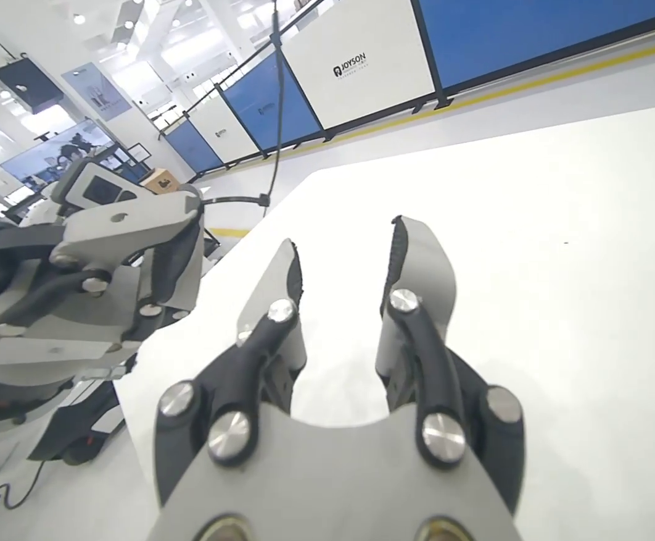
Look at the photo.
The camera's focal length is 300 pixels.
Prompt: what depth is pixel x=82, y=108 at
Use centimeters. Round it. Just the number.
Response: 392

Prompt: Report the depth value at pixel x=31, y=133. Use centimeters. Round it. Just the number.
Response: 407

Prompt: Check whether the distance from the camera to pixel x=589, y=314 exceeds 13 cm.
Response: Yes

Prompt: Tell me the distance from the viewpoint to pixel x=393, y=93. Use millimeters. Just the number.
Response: 2253

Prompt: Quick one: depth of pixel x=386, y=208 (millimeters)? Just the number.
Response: 409

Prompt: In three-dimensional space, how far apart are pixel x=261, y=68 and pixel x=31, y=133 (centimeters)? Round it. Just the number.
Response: 380

